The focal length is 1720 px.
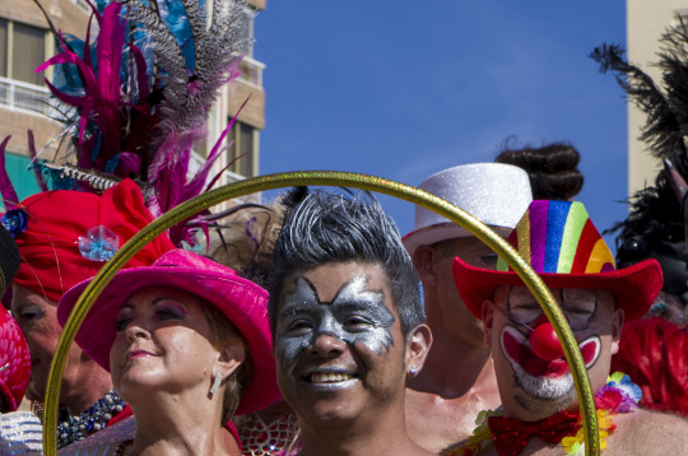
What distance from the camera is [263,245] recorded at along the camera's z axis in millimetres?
6028

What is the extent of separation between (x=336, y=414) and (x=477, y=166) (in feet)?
7.69

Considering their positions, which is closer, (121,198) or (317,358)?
(317,358)

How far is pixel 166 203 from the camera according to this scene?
5803 millimetres

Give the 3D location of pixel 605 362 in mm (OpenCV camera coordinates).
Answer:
(592, 304, 3891)

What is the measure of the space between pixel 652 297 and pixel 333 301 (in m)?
0.99

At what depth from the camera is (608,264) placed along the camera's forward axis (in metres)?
3.95

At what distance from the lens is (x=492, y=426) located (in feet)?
12.9

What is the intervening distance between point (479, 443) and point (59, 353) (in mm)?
1207

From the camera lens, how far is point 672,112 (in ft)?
20.5

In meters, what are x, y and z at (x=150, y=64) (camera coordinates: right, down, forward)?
(-0.68, -0.57, 6.06)

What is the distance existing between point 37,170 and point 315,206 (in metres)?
2.78

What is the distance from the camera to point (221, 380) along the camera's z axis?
431cm

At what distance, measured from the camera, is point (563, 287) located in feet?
12.8

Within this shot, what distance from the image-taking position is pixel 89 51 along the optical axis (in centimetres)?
614

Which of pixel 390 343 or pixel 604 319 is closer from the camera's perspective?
pixel 390 343

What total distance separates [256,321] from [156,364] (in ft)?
0.96

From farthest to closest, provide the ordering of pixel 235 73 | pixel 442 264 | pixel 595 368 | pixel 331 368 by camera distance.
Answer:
pixel 235 73
pixel 442 264
pixel 595 368
pixel 331 368

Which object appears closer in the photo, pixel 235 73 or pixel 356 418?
pixel 356 418

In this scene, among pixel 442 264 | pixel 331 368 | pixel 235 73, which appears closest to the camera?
pixel 331 368

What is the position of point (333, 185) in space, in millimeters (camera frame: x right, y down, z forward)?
(-20, -76, 3090)

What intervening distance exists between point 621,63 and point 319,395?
3.50 metres

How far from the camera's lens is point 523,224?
3961 mm
